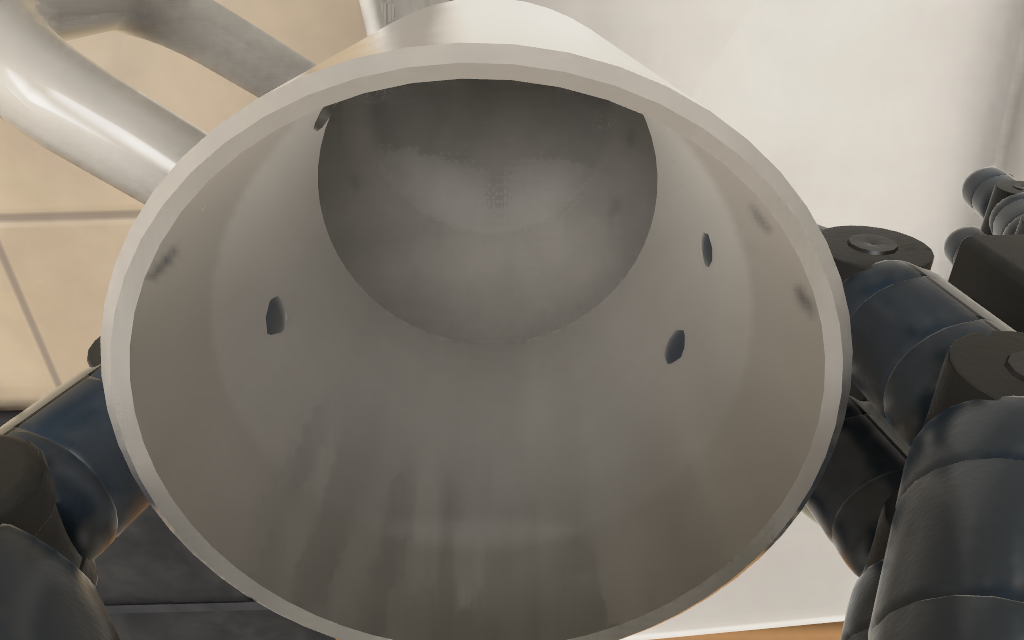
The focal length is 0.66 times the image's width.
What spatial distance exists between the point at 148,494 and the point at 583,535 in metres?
0.07

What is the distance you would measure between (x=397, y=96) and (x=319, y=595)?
97mm

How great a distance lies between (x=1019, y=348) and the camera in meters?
0.07

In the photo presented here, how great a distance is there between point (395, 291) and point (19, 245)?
19.63 inches

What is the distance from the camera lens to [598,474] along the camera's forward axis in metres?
0.12

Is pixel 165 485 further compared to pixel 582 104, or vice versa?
pixel 582 104

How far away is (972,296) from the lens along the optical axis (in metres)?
0.14

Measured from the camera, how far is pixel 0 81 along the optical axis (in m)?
0.07

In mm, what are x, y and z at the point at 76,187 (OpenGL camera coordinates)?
(-317, 96, -499)

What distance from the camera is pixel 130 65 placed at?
17.99 inches

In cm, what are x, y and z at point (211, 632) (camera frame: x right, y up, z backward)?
(-31.7, -33.0, -72.3)

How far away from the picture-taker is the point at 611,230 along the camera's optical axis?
15.9 cm

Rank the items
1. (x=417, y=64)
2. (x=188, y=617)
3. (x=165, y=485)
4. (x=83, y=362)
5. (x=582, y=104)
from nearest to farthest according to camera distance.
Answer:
(x=417, y=64) → (x=165, y=485) → (x=582, y=104) → (x=83, y=362) → (x=188, y=617)

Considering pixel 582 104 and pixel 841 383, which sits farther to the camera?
pixel 582 104

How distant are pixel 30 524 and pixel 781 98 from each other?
1.605ft

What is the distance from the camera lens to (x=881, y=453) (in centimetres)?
9.4

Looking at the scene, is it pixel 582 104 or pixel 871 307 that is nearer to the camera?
pixel 871 307

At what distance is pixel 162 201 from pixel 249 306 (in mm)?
49

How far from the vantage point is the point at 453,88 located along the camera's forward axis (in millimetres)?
143

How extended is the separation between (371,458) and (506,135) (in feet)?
0.24

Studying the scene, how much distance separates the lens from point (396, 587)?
107 mm

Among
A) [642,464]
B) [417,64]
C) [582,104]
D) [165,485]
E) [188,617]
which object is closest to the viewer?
[417,64]

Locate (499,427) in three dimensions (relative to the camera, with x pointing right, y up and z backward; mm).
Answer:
(-3, -23, -144)
